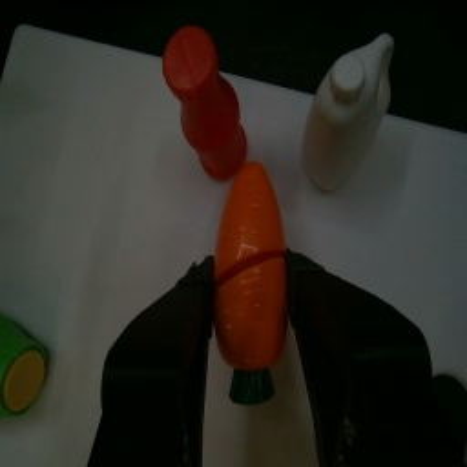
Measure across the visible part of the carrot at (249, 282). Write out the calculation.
Real span ≈ 2.9 cm
Edges: (216, 282), (285, 282)
Apparent span = 285 - 216 = 69 px
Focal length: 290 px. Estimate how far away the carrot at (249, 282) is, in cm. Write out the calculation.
Distance = focal length × real span / apparent span = 290 × 2.9 / 69 = 12.2 cm
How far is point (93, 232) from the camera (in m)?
0.19
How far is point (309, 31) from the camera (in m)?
0.18
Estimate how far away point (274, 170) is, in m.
0.17
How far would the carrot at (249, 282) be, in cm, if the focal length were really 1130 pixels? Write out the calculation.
Distance = focal length × real span / apparent span = 1130 × 2.9 / 69 = 47.5 cm
